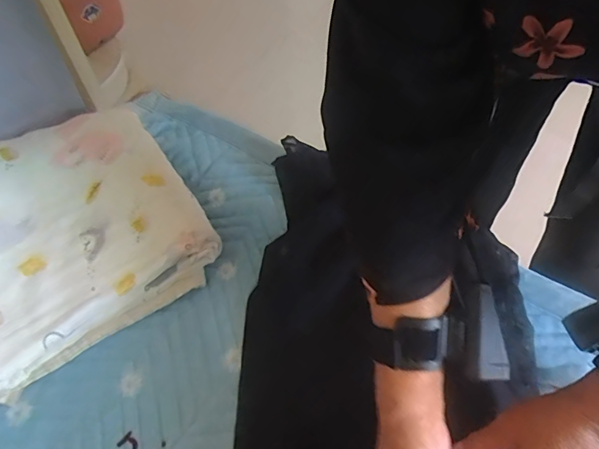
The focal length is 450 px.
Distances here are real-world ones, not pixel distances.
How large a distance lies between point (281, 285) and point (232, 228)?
10.5 centimetres

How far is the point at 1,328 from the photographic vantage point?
0.451m

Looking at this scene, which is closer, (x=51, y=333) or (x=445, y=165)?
(x=445, y=165)

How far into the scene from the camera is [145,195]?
531 millimetres

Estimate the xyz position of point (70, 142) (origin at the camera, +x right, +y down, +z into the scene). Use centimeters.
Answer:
(-26.4, -9.7, 53.7)

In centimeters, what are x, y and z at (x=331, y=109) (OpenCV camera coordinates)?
(2.2, -7.9, 30.0)

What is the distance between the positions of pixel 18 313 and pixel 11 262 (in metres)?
0.057

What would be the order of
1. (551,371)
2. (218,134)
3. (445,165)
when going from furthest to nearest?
(218,134), (551,371), (445,165)

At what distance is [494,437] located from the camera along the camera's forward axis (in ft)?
1.180

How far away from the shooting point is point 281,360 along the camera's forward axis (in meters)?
0.470

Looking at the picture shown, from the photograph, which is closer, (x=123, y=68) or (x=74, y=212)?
(x=74, y=212)

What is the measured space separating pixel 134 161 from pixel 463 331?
41.7 centimetres

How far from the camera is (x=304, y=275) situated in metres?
0.494

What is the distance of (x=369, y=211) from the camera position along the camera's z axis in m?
0.316

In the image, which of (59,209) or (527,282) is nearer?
(527,282)

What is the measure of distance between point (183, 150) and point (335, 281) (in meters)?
0.279

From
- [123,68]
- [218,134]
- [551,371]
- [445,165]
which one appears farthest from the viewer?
[123,68]

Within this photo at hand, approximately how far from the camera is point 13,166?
51.8 cm

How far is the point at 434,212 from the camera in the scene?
1.026ft

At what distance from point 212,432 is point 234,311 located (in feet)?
0.392

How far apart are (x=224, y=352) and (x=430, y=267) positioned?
270 millimetres

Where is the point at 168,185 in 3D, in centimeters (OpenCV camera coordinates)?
(-15.4, -4.8, 54.6)

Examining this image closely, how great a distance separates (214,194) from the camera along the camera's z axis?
1.885 ft
